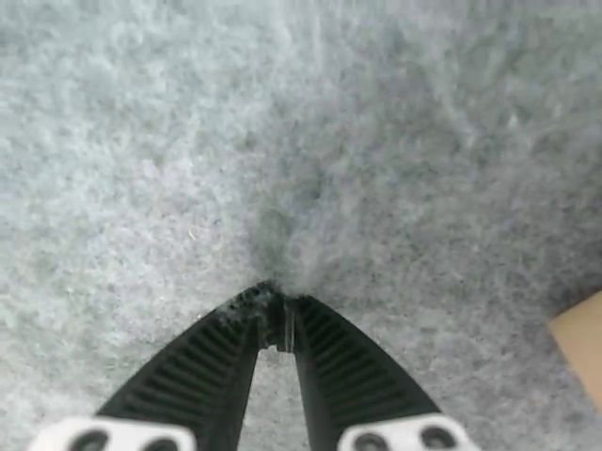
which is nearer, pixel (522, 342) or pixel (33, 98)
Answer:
Pixel (33, 98).
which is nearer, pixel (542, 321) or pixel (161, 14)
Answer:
Pixel (161, 14).
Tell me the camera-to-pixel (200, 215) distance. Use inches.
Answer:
About 4.4 inches.
